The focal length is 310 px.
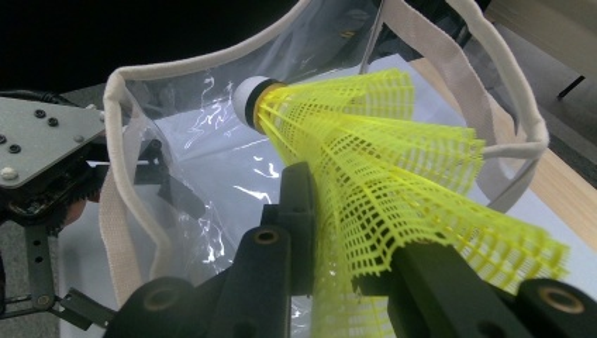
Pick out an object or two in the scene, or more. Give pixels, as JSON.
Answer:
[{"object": "yellow plastic shuttlecock", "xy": [365, 141]}]

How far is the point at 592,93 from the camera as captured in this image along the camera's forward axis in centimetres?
149.7

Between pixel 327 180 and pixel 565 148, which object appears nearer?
pixel 327 180

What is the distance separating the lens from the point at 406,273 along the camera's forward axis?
0.06 meters

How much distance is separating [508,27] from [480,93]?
1539mm

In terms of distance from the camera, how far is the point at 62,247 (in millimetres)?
296

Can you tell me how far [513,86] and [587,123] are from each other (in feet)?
5.68

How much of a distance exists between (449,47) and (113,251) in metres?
0.27

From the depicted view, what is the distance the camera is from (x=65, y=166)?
0.619 ft

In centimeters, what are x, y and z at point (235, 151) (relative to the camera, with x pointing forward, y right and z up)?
(37.1, -7.5, 2.1)

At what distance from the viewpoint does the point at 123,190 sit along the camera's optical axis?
0.14 metres

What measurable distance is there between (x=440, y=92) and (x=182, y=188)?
0.40 m

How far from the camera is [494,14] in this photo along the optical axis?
1.39m

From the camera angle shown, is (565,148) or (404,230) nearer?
(404,230)

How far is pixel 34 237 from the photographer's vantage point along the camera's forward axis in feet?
0.59

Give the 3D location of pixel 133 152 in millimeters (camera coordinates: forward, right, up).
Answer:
(193, -104, 10)

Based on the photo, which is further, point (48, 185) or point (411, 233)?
point (48, 185)

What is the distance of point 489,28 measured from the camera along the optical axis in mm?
180
